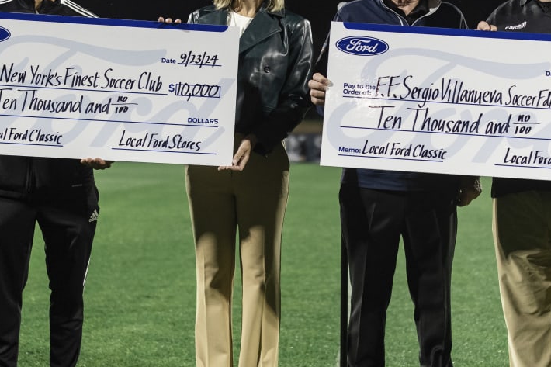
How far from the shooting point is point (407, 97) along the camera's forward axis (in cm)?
307

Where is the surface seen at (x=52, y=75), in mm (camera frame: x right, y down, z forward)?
(-866, -421, 3219)

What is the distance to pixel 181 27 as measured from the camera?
10.4ft

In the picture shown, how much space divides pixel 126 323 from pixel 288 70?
9.17 feet

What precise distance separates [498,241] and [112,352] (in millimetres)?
2414

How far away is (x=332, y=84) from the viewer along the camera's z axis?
3071mm

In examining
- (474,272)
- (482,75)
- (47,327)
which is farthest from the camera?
(474,272)

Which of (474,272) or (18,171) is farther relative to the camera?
(474,272)

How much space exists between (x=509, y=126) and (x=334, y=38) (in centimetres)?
73

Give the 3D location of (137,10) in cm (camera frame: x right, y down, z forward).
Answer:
(-590, -743, 3516)

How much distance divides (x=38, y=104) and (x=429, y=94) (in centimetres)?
151

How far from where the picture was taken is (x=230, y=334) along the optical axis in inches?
130

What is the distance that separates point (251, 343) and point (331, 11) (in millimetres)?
30593

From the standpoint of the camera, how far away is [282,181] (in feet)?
10.7

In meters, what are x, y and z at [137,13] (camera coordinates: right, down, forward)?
(-5.97, -7.38, 35.58)

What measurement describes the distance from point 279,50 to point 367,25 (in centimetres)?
36

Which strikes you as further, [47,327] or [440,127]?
[47,327]

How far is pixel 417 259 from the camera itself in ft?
10.7

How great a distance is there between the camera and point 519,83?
3017 millimetres

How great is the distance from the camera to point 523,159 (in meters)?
3.00

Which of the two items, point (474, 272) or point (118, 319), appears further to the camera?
point (474, 272)

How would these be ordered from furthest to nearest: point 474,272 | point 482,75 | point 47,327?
point 474,272, point 47,327, point 482,75

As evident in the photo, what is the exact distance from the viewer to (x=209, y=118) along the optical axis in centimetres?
317
